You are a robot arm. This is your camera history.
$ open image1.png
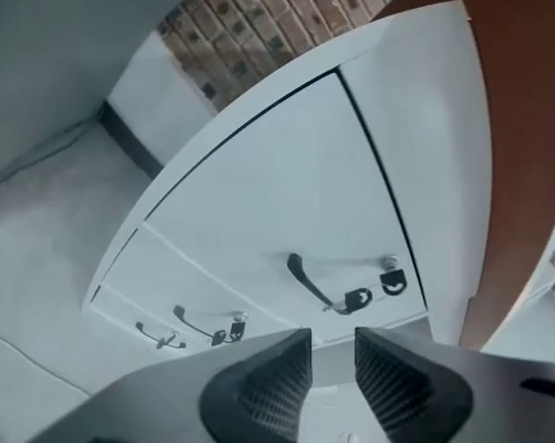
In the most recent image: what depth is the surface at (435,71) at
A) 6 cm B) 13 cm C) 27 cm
A
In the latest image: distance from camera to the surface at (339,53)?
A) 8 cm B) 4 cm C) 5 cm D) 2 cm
A
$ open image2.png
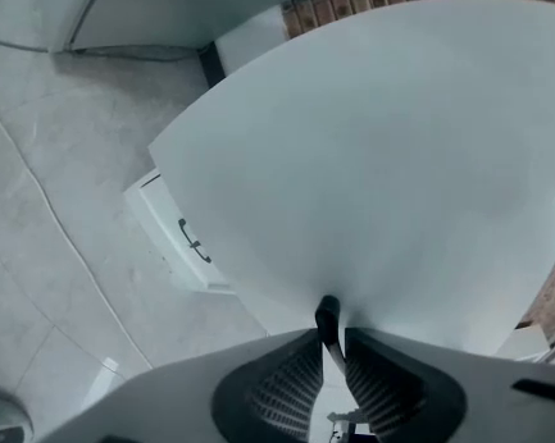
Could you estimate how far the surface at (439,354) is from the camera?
5 cm
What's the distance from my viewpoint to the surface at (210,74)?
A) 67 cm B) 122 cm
A
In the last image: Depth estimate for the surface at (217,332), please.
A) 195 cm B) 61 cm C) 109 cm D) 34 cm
B
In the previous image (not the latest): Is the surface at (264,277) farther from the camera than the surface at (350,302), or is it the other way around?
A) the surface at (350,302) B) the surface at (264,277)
B
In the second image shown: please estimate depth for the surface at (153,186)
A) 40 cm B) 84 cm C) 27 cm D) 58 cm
A
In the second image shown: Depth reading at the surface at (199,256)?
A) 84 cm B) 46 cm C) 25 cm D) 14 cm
B
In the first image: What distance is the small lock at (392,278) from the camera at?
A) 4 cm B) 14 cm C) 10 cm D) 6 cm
B
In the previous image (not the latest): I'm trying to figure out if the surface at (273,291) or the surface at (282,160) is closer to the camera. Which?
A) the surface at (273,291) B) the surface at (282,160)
B
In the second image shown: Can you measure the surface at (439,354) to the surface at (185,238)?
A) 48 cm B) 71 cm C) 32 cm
A
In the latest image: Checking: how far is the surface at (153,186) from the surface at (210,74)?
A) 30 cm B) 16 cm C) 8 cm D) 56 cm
D
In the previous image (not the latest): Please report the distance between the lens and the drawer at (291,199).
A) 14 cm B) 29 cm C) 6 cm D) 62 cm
A
